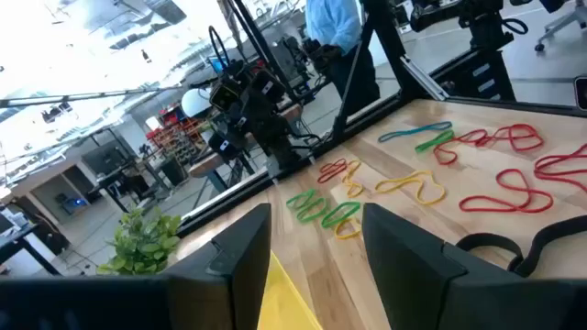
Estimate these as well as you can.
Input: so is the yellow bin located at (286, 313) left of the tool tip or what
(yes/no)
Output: yes
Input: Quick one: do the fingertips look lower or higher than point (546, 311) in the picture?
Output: higher
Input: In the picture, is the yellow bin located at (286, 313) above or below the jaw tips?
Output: below
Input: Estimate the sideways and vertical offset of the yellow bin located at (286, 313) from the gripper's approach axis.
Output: left 22 millimetres, down 226 millimetres
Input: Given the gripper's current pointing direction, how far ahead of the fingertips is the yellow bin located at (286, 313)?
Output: ~174 millimetres
